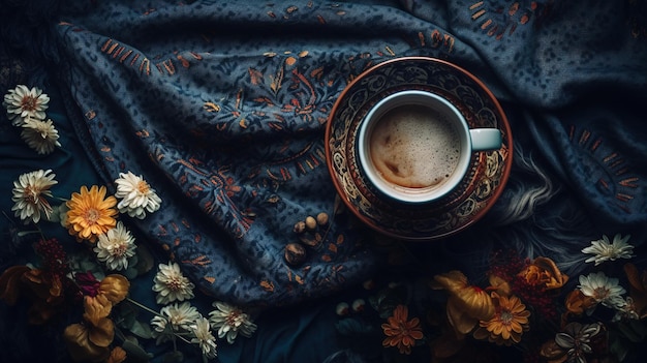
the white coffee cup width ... 90 mm
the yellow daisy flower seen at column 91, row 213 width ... 47 mm
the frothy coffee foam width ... 72 mm
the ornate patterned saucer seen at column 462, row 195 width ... 147 mm
